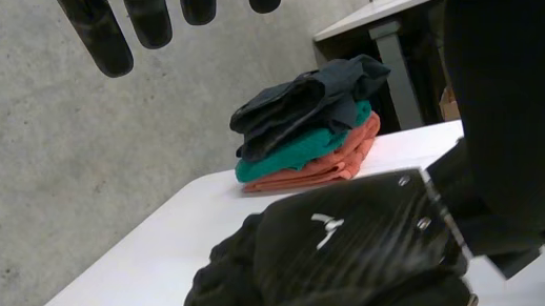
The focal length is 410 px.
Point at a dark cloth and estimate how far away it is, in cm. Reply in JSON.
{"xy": [320, 100], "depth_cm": 57.2}
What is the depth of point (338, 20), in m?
2.044
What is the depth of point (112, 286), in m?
0.606
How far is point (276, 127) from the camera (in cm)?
61.8
